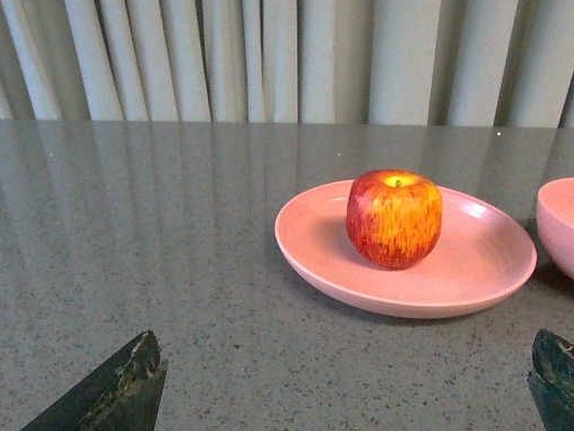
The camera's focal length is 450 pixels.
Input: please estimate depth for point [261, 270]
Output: It's roughly 33.9 centimetres from the lens.
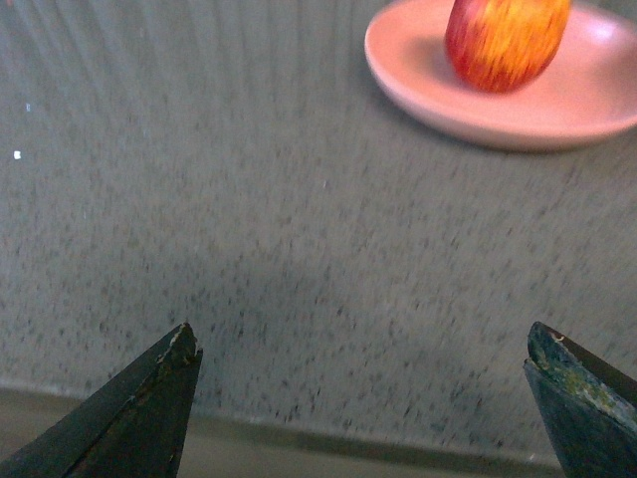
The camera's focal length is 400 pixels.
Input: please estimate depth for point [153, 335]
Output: It's roughly 18.2 centimetres from the lens.
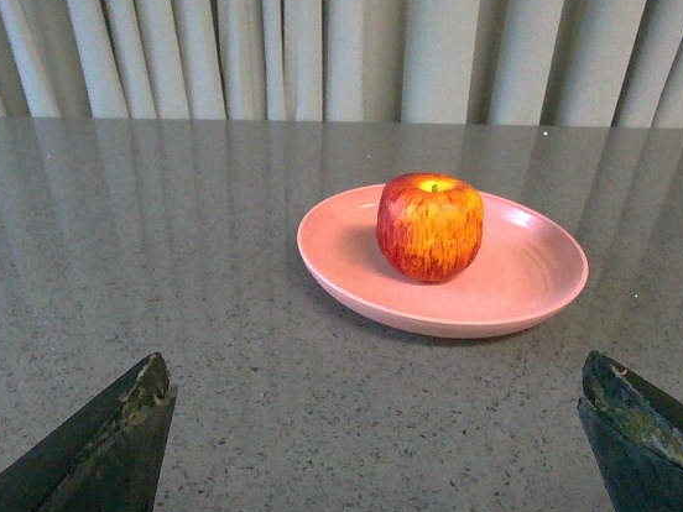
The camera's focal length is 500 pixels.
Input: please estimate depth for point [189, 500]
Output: It's roughly 19.8 centimetres from the lens.
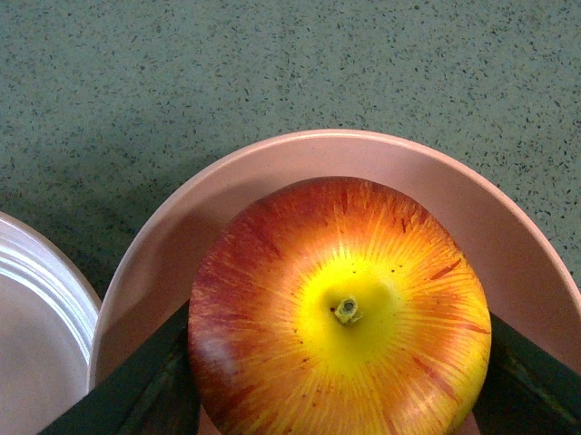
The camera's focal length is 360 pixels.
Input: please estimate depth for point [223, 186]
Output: It's roughly 11.1 centimetres from the lens.
